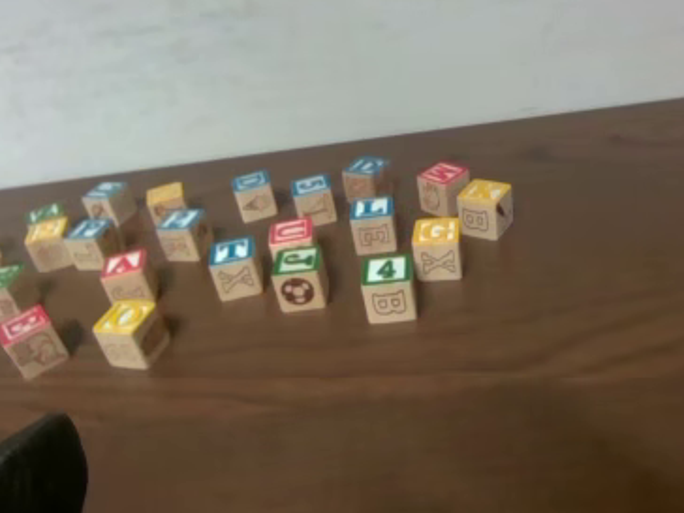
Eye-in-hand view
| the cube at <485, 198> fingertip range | 34.4 centimeters. |
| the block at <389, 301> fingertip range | 27.5 centimeters. |
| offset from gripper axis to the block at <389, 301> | 0.8 centimeters to the right and 12.0 centimeters down. |
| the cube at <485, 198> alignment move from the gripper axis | 7.6 centimeters to the right and 8.3 centimeters down. |
